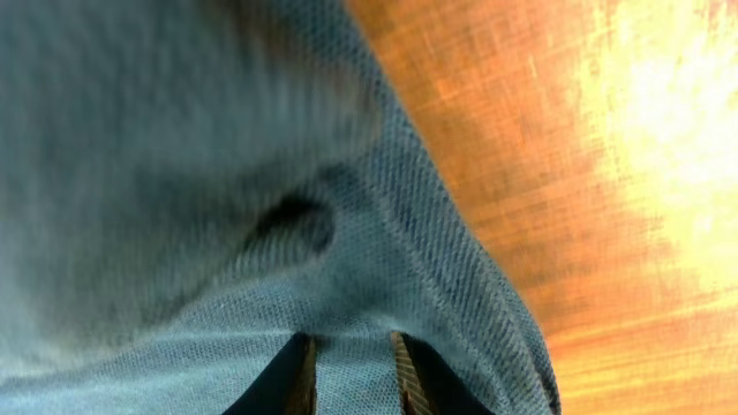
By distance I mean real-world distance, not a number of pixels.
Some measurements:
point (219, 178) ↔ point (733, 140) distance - 3.3 in.
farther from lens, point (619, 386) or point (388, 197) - Point (619, 386).
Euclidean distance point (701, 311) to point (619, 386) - 1.4 in.
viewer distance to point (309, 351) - 3.2 in.
